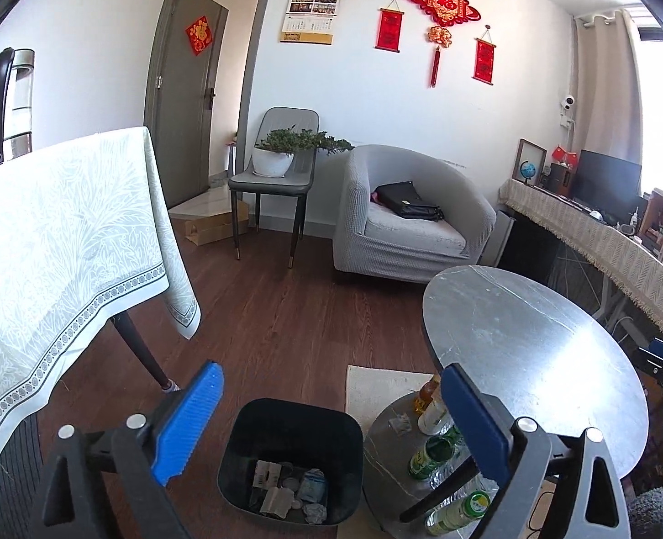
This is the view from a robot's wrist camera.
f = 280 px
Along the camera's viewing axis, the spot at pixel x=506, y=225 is 1.48 m out.
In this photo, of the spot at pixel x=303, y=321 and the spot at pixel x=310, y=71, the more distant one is the spot at pixel x=310, y=71.
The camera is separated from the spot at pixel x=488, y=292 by 0.43 m.
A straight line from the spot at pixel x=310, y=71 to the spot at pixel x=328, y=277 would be 1.25 m long.
